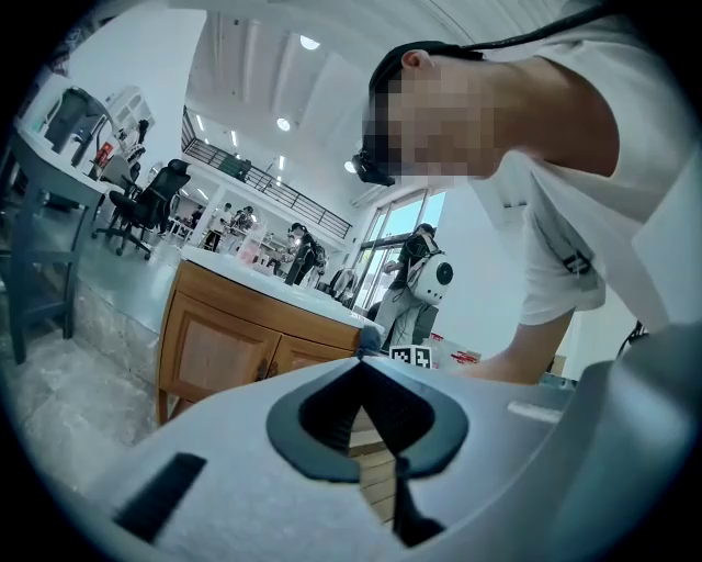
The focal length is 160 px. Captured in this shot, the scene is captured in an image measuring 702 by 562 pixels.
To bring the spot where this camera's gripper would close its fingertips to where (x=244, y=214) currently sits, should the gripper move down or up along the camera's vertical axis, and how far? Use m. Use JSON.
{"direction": "up", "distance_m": 1.614}

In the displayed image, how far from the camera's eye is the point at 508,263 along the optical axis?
5.810 feet

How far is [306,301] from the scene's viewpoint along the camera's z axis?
1.359 feet

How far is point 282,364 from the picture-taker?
1.265 ft

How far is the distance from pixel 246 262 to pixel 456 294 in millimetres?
2668

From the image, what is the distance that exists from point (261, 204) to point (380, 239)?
450.4 centimetres

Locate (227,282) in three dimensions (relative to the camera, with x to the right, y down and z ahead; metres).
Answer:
(-0.285, 0.013, 0.318)

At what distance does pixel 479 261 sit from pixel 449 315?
0.954m

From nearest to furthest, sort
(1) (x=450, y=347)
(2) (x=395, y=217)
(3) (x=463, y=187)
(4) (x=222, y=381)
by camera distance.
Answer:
(4) (x=222, y=381), (1) (x=450, y=347), (3) (x=463, y=187), (2) (x=395, y=217)

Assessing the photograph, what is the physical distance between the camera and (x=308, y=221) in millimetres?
6246

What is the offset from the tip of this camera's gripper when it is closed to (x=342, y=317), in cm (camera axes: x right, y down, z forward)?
(-4.2, 6.4, 35.5)

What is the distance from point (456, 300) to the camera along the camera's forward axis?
7.445 ft

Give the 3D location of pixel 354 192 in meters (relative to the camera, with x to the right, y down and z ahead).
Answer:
(0.015, -3.901, 7.134)

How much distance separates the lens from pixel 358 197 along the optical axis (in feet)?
22.925

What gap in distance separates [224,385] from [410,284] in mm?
1281

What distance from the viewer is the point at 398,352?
1.175 ft

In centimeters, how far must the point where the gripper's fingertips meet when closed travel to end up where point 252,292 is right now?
34.0

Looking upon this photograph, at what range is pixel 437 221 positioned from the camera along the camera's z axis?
3.700 m

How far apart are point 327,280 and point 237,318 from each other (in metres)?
6.236

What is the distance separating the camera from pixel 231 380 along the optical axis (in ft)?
1.058

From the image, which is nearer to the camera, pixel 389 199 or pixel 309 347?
pixel 309 347

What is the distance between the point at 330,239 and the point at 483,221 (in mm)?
5467

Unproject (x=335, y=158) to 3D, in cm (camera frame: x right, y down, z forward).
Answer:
(-81.6, -498.5, 605.3)

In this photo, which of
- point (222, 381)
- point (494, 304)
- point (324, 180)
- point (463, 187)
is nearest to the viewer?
point (222, 381)

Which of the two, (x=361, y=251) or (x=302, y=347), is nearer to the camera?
(x=302, y=347)

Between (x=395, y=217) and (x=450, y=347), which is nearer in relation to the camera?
(x=450, y=347)

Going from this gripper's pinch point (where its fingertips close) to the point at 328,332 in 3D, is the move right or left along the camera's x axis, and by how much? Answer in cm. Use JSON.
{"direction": "left", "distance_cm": 8.0}
